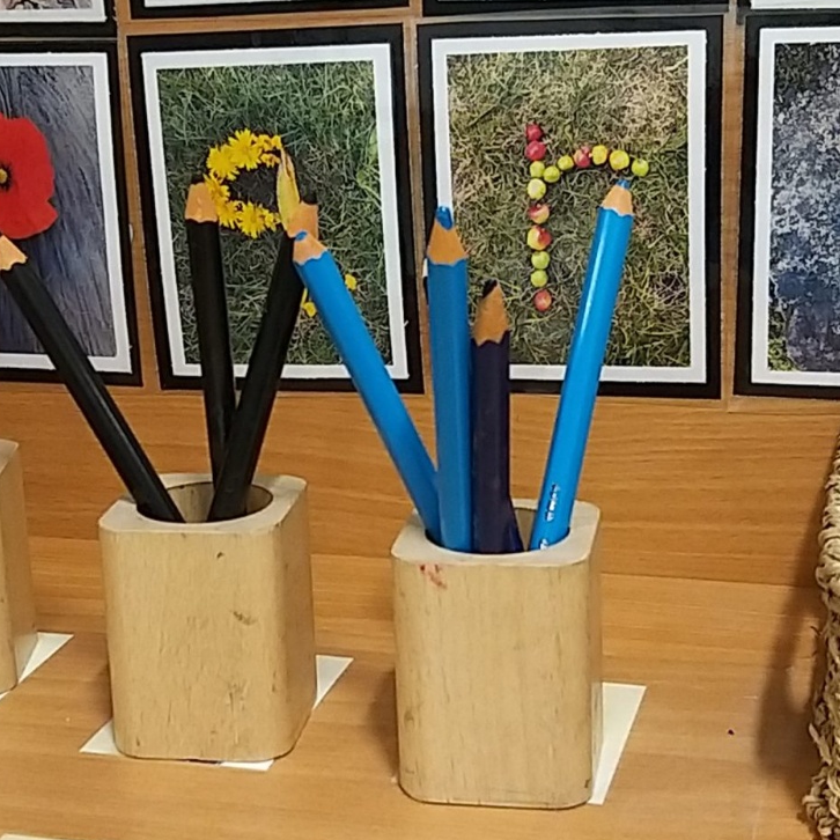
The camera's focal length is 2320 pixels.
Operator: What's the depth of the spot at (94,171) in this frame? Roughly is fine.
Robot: 32in.
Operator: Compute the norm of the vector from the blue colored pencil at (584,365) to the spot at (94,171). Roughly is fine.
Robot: 9in.
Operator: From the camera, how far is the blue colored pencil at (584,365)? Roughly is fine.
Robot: 25in.
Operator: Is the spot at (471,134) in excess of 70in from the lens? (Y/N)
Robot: N.
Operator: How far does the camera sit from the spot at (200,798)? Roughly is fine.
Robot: 26in.
